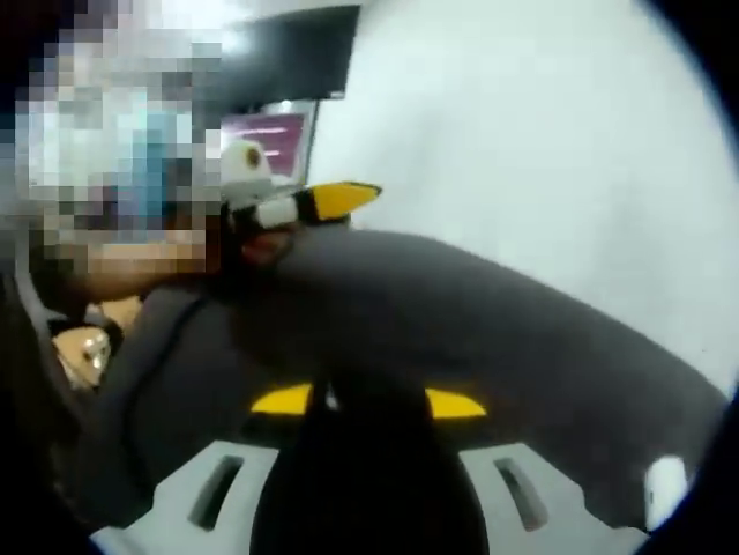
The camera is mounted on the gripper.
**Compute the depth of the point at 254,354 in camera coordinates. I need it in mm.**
144 mm

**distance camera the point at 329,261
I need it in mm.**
375 mm

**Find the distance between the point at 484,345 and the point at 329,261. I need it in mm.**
258 mm

